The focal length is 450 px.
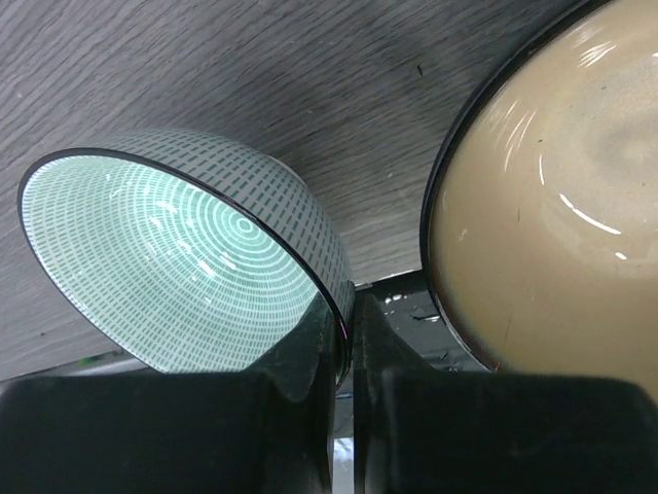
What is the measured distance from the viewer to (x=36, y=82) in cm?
20.0

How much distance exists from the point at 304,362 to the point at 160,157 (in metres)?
0.060

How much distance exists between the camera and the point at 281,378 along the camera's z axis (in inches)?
3.08

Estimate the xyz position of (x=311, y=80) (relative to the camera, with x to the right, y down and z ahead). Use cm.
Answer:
(-0.6, -6.1, 16.2)

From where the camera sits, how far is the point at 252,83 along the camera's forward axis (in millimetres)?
170

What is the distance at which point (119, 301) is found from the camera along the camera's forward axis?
0.171m

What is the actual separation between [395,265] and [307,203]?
8.7cm

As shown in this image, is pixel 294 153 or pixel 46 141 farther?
pixel 46 141

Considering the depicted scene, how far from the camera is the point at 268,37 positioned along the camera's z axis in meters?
0.158

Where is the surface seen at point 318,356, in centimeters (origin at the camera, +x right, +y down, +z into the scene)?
(-0.2, 2.2, 8.9)

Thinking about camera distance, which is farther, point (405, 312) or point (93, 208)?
point (405, 312)

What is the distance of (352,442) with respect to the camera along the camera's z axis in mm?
49

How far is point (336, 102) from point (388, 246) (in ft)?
0.217

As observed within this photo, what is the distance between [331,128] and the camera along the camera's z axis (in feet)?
0.561

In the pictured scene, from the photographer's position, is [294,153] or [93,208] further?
[294,153]

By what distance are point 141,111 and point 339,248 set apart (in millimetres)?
120

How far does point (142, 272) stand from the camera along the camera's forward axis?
6.90 inches

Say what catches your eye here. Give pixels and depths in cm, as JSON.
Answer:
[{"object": "tan bowl", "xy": [623, 206], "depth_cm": 14.3}, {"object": "white-teal bowl", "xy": [160, 268], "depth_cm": 17.9}]
